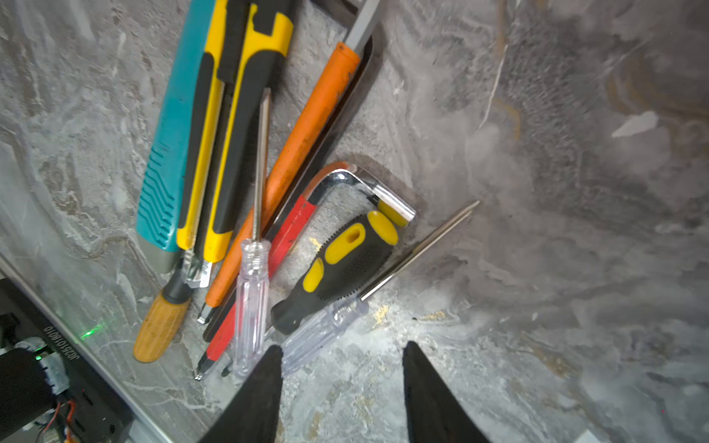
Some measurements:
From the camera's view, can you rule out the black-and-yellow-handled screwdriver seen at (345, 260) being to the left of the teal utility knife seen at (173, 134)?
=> yes
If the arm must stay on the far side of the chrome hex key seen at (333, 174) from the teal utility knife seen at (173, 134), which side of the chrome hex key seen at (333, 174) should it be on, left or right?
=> right
